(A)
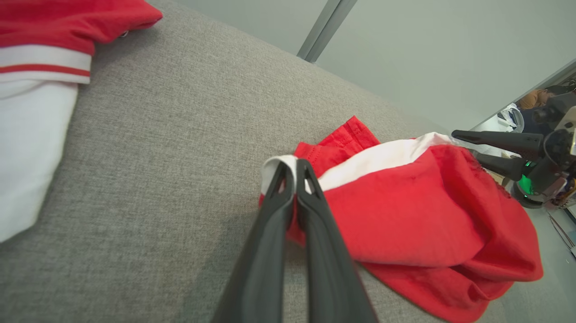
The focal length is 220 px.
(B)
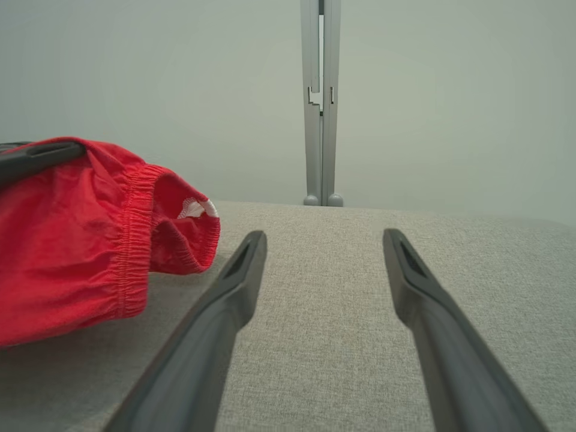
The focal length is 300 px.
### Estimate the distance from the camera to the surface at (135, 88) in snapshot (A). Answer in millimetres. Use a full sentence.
In camera coordinates, the surface at (135, 88) in snapshot (A) has a depth of 139 mm.

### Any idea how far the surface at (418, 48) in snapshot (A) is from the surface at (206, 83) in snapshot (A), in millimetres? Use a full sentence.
The surface at (418, 48) in snapshot (A) and the surface at (206, 83) in snapshot (A) sit about 695 mm from each other.

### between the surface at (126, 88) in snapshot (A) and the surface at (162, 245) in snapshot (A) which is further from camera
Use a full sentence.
Comparing how far the surface at (126, 88) in snapshot (A) and the surface at (162, 245) in snapshot (A) are from the camera, the farther is the surface at (126, 88) in snapshot (A).

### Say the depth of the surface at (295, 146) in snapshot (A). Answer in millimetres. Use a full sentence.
The photo places the surface at (295, 146) in snapshot (A) at a depth of 184 mm.

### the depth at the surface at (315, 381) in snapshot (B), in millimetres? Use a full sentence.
The surface at (315, 381) in snapshot (B) sits 194 mm from the camera.

